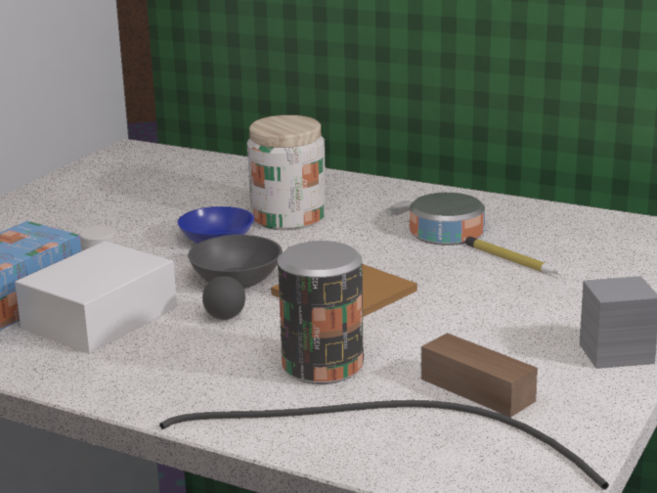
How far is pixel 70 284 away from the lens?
3.824 feet

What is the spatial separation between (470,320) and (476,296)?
55mm

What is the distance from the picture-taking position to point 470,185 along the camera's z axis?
65.18 inches

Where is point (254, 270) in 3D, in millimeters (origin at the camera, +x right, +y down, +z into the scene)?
(-75, 24, 1240)

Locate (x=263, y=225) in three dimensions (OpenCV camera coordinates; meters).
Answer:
(-0.076, -0.024, 1.423)

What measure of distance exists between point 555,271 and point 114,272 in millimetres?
453

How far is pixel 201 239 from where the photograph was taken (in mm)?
1354

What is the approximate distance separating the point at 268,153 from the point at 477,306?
31.6cm

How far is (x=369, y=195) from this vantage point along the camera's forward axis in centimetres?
152.2

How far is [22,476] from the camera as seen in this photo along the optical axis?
1681 mm

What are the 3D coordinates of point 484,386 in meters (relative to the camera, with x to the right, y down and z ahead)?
(0.131, 0.118, 1.033)

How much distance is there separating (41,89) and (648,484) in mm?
977

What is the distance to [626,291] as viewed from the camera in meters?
1.093

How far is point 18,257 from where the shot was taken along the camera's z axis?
120.4 centimetres

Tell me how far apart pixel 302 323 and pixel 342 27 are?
0.706 meters

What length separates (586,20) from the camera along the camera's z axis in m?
1.503

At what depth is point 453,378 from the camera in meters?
1.056
